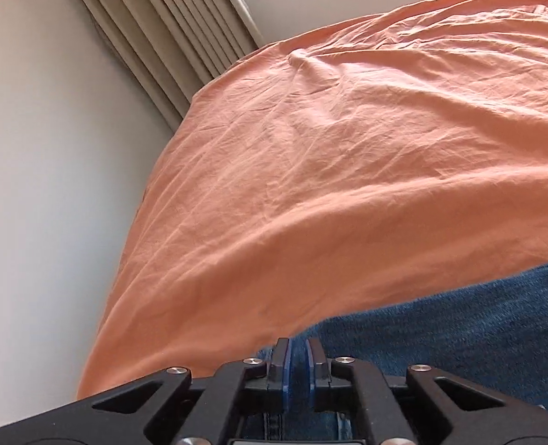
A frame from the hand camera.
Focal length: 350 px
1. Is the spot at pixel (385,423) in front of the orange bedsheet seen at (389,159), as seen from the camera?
Yes
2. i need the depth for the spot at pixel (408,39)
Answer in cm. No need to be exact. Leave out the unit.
54
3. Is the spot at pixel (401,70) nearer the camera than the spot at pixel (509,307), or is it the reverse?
spot at pixel (509,307)
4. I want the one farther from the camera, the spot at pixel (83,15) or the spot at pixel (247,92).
spot at pixel (83,15)
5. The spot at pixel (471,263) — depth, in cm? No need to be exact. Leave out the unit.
21
